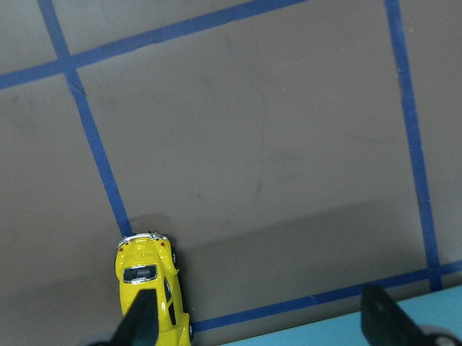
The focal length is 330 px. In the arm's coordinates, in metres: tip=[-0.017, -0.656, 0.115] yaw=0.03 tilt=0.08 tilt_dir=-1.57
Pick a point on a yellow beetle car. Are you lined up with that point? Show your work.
Yellow beetle car: at (146, 256)
Where the gripper would land: (248, 220)
Offset right in the picture ≈ -0.079 m
Offset up in the picture ≈ -0.021 m
Picture right, in the arm's axes = (cos(yaw), sin(yaw)) = (cos(0.03), sin(0.03)) = (1.000, 0.030)
Picture up, in the arm's axes = (-sin(yaw), cos(yaw)) = (-0.030, 1.000)
Move = offset right * picture right + offset up * picture up = -0.079 * (1.000, 0.030) + (-0.021) * (-0.030, 1.000) = (-0.078, -0.023) m
New position = tip + move = (-0.017, -0.656) + (-0.078, -0.023) = (-0.095, -0.679) m
Distance to move = sqrt((-0.078)^2 + (-0.023)^2) = 0.081 m
Lined up (within 0.02 m)? 0.081 >= 0.02, so no
